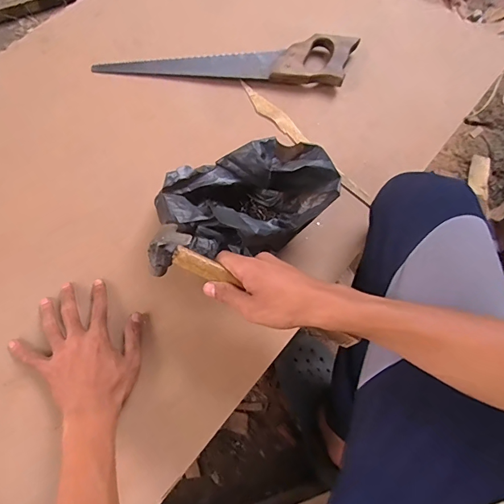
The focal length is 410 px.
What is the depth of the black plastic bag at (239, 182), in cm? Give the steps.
Endpoints: (160, 222), (331, 160)
Real span ≈ 23.2 cm
Span in pixels = √((331 − 160)² + (222 − 160)²) = 182 px
Distance from the camera = focal length × real span ÷ span in pixels = 410 × 23.2 ÷ 182 = 52.3 cm
